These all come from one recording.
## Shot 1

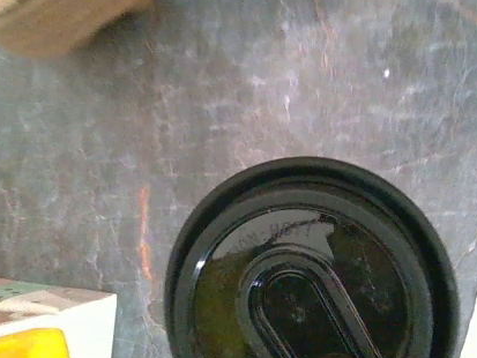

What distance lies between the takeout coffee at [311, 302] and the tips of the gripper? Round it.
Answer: 3 centimeters.
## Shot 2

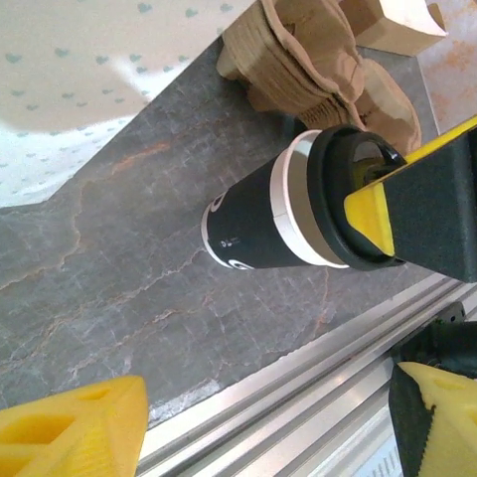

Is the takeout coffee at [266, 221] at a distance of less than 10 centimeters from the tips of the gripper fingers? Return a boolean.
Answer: False
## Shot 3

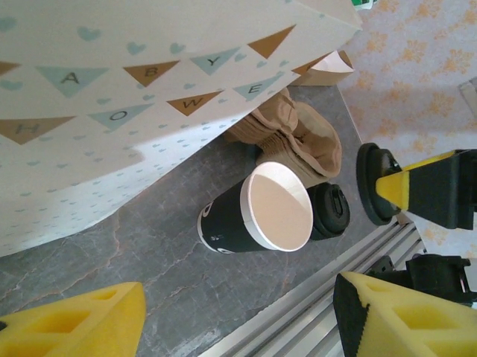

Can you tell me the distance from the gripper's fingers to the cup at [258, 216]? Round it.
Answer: 17 centimeters.
